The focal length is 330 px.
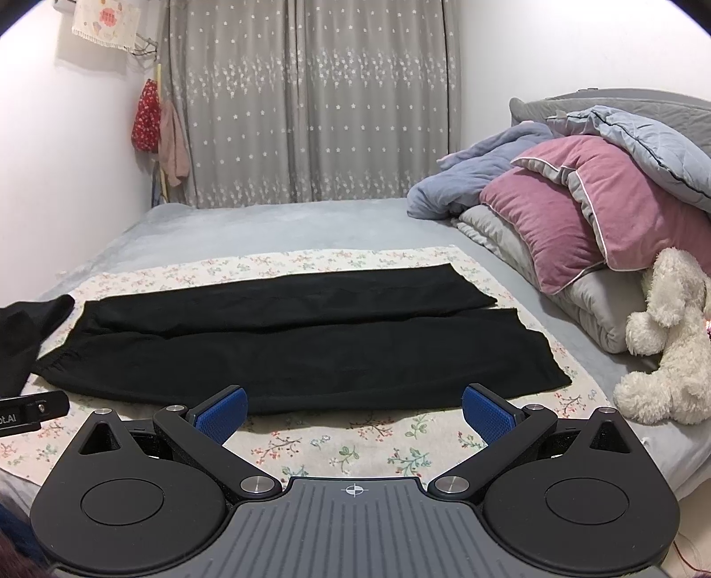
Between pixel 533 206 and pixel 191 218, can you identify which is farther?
pixel 191 218

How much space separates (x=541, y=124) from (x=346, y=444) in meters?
1.39

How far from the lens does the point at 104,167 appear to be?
1.45 meters

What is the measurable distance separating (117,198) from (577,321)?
7.766 feet

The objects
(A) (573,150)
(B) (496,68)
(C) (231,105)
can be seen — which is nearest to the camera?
(A) (573,150)

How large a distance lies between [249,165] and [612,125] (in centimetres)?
216.2

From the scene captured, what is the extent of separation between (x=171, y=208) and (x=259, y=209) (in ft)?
1.54

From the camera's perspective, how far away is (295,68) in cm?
175.6

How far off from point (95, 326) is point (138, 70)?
2.37 metres

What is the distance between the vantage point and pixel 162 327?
480 mm

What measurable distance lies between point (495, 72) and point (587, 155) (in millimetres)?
1601

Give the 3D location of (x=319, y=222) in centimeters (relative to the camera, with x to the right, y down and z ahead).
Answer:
(-13.4, -28.8, 110.1)

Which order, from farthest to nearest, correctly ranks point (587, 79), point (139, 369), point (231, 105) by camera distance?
point (231, 105) → point (587, 79) → point (139, 369)

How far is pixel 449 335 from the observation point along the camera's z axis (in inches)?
18.56

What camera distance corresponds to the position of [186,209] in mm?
1398

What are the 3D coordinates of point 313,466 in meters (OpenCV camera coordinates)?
(-0.043, 0.150, 0.286)

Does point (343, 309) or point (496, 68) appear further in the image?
point (496, 68)

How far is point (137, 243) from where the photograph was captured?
99.8cm

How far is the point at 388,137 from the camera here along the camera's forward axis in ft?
6.82

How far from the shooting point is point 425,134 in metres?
2.08

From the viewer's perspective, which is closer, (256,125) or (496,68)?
(496,68)

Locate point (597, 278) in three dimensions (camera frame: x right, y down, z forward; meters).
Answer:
(0.387, -0.046, 0.438)

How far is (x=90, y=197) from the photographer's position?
1365 mm
